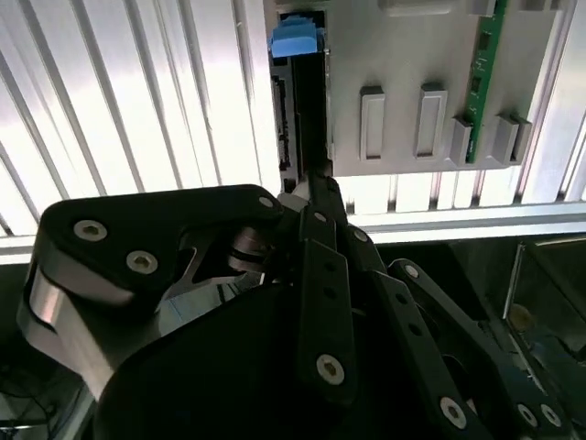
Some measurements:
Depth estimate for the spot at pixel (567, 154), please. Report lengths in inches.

12.4 in

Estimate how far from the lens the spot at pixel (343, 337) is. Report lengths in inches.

2.9 in

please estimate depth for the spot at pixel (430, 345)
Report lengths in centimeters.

8.2 cm

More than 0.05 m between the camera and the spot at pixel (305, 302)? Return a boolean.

True

